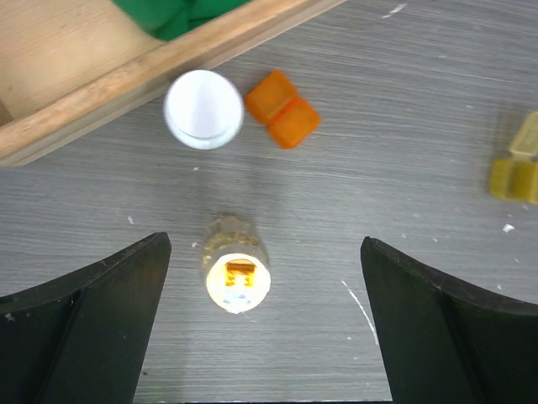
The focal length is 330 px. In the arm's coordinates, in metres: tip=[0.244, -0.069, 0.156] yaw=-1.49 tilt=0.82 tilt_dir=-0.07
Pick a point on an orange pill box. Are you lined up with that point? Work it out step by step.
Orange pill box: at (275, 104)
Where the gripper would land if lowered straight down: (238, 210)
Gap right in the image: about 0.025 m
Gap up in the image: about 0.086 m
Image right, in the arm's axes = (cos(yaw), sin(yaw)) = (cos(-1.49), sin(-1.49)) = (0.081, -0.997)
Image up, in the arm's axes = (-sin(yaw), cos(yaw)) = (0.997, 0.081)
Move = gap right * image right + gap up * image up = 0.025 * (0.081, -0.997) + 0.086 * (0.997, 0.081) = (0.088, -0.018) m
Goal = tip + move = (0.244, -0.069) + (0.088, -0.018) = (0.332, -0.087) m
Length of the move = sqrt(0.088^2 + (-0.018)^2) = 0.090 m
Lined up (within 0.02 m)? 0.090 >= 0.02, so no
